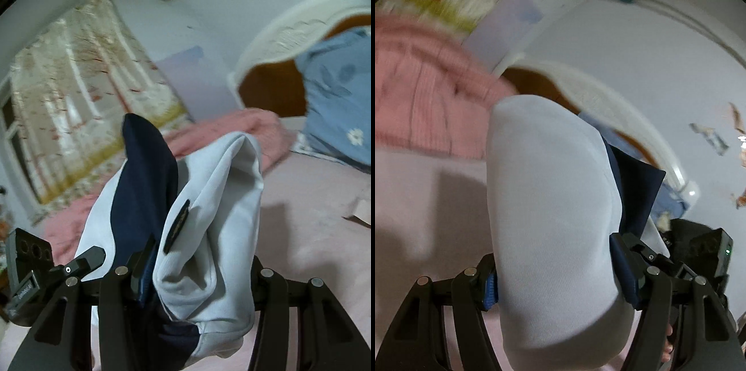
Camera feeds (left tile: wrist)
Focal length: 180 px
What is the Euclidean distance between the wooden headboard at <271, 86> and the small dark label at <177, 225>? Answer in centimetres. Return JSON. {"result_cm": 94.6}
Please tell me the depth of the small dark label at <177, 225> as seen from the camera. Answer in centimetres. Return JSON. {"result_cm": 8.0}
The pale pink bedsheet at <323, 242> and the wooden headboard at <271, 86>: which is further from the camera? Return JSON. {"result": "wooden headboard"}
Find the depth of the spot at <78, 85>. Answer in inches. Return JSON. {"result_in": 35.8}
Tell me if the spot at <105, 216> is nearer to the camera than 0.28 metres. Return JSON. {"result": true}
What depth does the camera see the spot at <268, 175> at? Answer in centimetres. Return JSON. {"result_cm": 50.0}
